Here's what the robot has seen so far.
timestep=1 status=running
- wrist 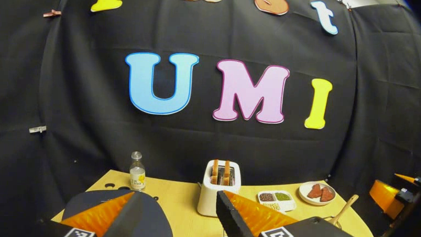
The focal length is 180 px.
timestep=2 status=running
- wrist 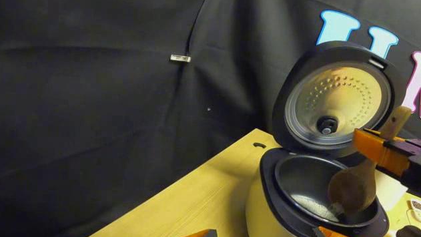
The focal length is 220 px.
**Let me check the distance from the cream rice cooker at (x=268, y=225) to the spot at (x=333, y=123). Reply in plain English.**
About 25 centimeters, straight-line.

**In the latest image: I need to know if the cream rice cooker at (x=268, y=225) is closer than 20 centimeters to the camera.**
no

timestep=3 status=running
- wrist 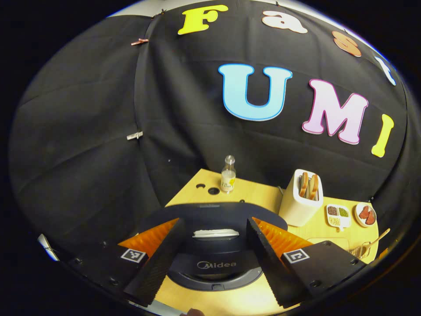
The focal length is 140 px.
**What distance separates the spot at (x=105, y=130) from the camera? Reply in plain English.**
It's 57 centimeters away.

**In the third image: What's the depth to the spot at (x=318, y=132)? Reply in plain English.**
Depth: 49 centimeters.

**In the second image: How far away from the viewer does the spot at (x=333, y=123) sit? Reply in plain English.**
About 35 centimeters from the camera.

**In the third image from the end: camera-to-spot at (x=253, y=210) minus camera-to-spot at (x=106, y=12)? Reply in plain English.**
Just about -53 centimeters.

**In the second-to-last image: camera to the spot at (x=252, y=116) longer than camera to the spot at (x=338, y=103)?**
yes

